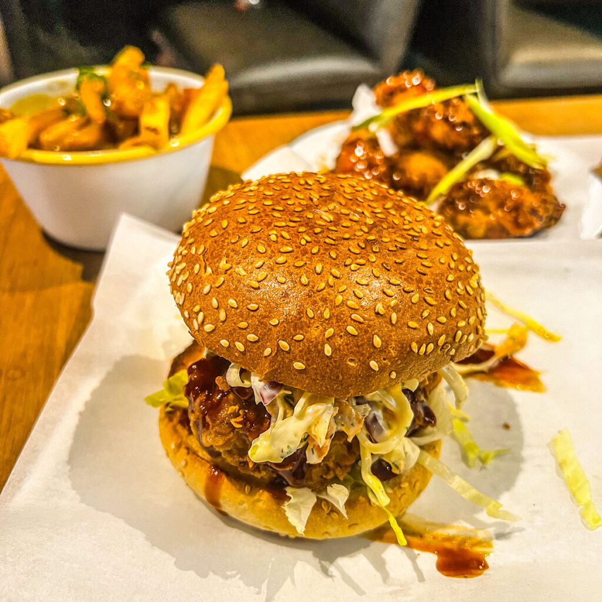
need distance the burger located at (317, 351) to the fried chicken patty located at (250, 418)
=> 4.3 centimetres.
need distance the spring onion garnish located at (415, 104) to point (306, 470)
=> 25.5 centimetres.
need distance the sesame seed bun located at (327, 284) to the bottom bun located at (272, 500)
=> 8.2 centimetres.
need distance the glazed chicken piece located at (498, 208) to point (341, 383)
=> 19.8 centimetres.
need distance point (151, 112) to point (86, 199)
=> 5.0 centimetres.
